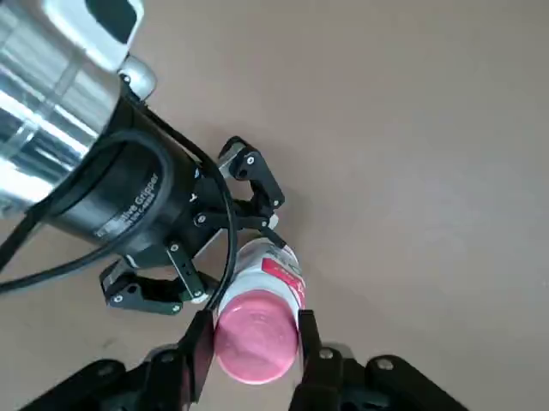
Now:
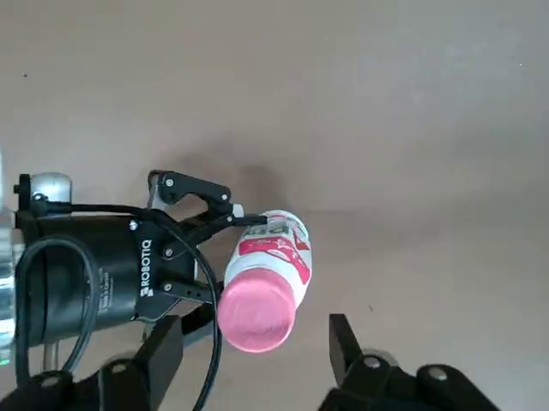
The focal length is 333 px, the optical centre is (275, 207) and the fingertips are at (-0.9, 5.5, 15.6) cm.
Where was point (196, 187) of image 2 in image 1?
[264, 179]
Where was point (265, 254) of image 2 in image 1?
[287, 288]
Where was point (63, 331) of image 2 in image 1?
[76, 227]
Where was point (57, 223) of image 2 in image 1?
[145, 123]
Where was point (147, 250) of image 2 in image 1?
[189, 204]
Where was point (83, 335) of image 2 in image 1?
[100, 250]
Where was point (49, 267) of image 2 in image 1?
[118, 160]
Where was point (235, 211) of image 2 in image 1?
[271, 220]
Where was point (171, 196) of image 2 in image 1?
[241, 172]
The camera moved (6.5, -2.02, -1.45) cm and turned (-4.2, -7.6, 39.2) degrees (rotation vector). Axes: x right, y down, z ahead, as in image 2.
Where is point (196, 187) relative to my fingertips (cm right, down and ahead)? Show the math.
Same point in image 1: (264, 179)
Lens distortion: small
With the camera's turn undone = (264, 179) rotated by (4.2, 7.6, -39.2) degrees = (281, 155)
Disparity in x = 281 − 196 = 85 px
Pixels from centre = 281 − 275 = 6 px
Depth = (focal length × move right − pixels from centre × move ahead) / disparity = (333 × 6.5 − 6 × (-1.45)) / 85 = (2164.5 − (-8.7)) / 85 = 2173.2 / 85 = 25.6 cm
Right of the camera = (x − centre x) × depth / focal length = (196 − 275) × 25.6 / 333 = -6.1 cm
Down from the camera = (y − centre y) × depth / focal length = (187 − 207) × 25.6 / 333 = -1.5 cm
From the fingertips = (right, down, depth) − fingertips = (-6.1, -1.5, 25.6) − (-0.9, 5.5, 15.6) = (-5.2, -7.0, 10.0) cm
If I closed now, would that point be between the fingertips? no
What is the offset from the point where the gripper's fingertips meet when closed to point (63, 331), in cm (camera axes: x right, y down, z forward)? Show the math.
Same point in image 1: (76, 227)
Lens distortion: small
With the camera's turn undone = (76, 227) rotated by (4.2, 7.6, -39.2) degrees = (175, 302)
Disparity in x = 175 − 63 = 112 px
Pixels from centre = 175 − 275 = -100 px
Depth = (focal length × move right − pixels from centre × move ahead) / disparity = (333 × 6.5 − (-100) × (-1.45)) / 112 = (2164.5 − 145) / 112 = 2019.5 / 112 = 18.0 cm
Right of the camera ≈ -11.6 cm
Down from the camera ≈ 6.8 cm
From the fingertips = (right, down, depth) − fingertips = (-11.6, 6.8, 18.0) − (-0.9, 5.5, 15.6) = (-10.7, 1.3, 2.4) cm
If I closed now, would that point be between the fingertips? no
